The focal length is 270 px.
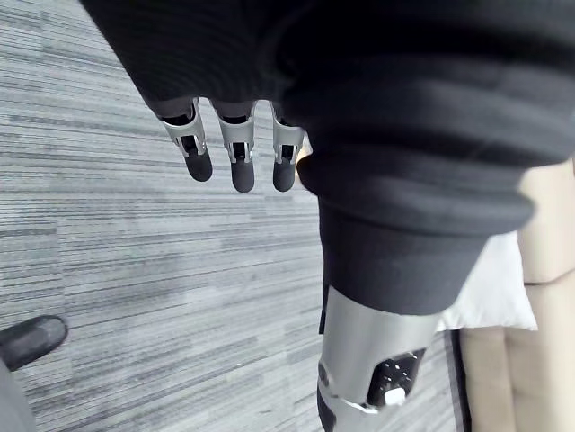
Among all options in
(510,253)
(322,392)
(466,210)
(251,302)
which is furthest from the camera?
(510,253)

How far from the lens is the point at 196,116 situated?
12.5 cm

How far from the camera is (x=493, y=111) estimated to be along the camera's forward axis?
0.045 m

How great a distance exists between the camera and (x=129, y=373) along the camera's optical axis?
533mm

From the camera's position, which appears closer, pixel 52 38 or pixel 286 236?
pixel 52 38

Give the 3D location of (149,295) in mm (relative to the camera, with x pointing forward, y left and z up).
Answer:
(563, 301, -148)

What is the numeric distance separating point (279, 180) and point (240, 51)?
116 millimetres

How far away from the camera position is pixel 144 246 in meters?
0.564

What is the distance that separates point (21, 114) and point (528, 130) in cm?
70.5

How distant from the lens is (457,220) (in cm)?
5.2

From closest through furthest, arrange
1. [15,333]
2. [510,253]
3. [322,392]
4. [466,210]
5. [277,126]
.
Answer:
[466,210]
[322,392]
[277,126]
[15,333]
[510,253]

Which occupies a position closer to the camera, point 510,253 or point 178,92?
point 178,92

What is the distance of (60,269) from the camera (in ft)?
1.602

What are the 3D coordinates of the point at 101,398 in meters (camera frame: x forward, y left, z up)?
(0.505, 0.360, -0.325)

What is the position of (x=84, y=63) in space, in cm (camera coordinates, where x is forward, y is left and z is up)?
(53.2, 41.5, 31.6)

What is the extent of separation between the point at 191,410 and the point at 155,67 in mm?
707

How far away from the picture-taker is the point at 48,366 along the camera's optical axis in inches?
18.39

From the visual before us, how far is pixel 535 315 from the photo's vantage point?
102.1cm

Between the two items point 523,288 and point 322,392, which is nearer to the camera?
point 322,392

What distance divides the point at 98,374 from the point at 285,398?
439 mm

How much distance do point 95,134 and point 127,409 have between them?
539 mm

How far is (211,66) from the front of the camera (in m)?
0.067

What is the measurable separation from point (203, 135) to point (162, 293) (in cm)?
52.7
